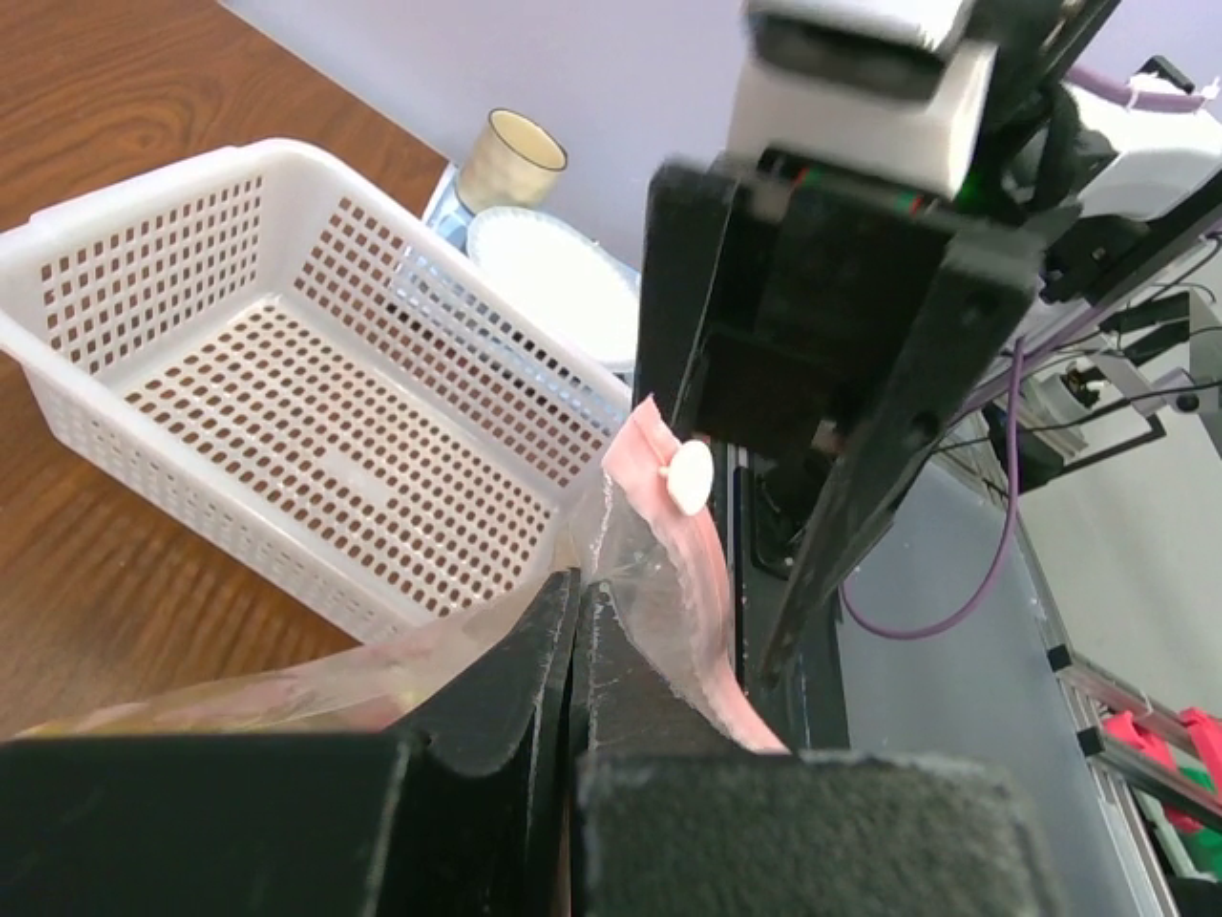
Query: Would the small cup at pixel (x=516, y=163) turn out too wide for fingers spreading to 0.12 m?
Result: No
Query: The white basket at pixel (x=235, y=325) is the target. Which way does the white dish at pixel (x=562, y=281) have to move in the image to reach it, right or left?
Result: Left
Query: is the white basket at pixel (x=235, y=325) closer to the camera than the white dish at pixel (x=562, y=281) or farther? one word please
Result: Closer
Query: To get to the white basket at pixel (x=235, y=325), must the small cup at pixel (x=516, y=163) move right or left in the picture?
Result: Left
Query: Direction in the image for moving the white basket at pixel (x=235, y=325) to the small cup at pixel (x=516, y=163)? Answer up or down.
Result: Up
